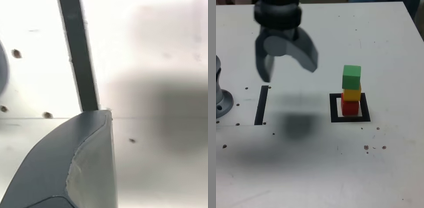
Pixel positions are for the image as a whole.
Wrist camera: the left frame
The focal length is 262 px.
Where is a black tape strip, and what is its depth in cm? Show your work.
Location: (77, 43)
Endpoints: (67, 44), (87, 40)
Size in the image = sqrt((87 - 67)**2 + (44 - 40)**2) = 20 px
Physical size ~ 1.8 cm
Depth = focal length * physical size / size in the image = 262 * 1.8 / 20 = 23.6 cm
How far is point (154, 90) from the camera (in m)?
0.247
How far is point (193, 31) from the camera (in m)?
0.211
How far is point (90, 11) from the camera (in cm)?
21.5
